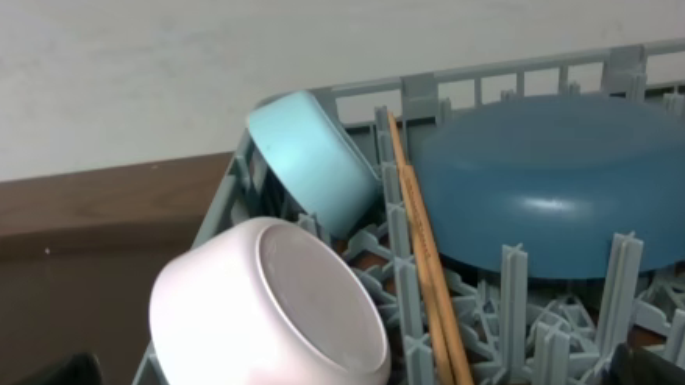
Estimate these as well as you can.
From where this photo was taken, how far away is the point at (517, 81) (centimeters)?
47.0

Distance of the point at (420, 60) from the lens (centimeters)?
57.2

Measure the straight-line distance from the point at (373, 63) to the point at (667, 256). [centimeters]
38.7

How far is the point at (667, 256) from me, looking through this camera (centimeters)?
25.6

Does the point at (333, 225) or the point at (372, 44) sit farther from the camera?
point at (372, 44)

